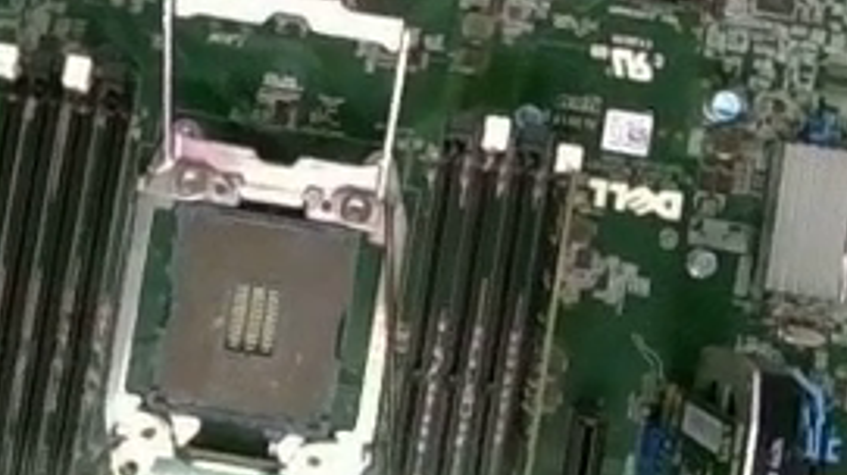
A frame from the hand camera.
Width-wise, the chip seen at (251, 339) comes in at 5 cm.
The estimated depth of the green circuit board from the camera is 35 cm.
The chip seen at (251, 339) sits 35 cm from the camera.
